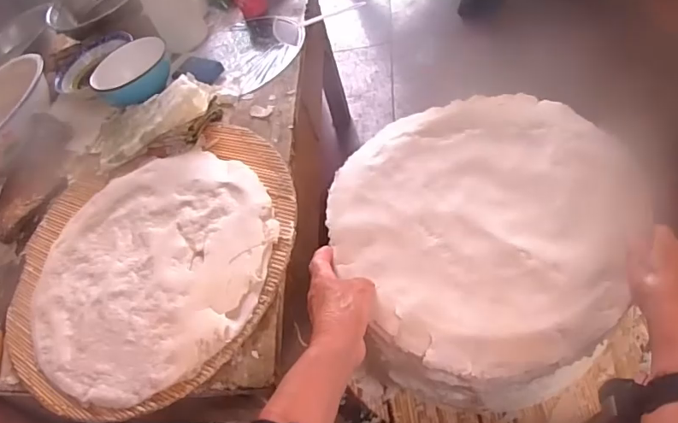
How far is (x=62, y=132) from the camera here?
0.822 m

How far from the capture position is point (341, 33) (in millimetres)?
1633

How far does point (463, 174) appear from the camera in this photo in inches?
23.10

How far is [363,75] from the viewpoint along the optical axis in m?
1.461

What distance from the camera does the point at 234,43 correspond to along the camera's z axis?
0.849m

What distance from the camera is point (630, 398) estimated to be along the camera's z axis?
1.201ft

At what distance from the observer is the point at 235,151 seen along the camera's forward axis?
658 mm

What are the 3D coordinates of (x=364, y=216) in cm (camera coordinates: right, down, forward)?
(2.9, 0.5, 58.8)

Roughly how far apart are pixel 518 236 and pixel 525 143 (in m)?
0.131

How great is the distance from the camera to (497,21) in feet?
5.000

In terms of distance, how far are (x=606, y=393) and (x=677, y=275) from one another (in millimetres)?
124

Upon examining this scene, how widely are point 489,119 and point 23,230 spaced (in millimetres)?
691

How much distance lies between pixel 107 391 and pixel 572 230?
0.520 m

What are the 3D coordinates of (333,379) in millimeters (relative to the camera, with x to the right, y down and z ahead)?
(-6, 142, 427)

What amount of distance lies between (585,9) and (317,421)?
5.405ft

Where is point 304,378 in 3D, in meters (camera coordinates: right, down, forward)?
(-0.030, 0.138, 0.419)

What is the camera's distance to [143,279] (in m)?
0.564

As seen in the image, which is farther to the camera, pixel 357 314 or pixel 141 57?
pixel 141 57

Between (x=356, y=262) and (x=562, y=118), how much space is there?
316mm
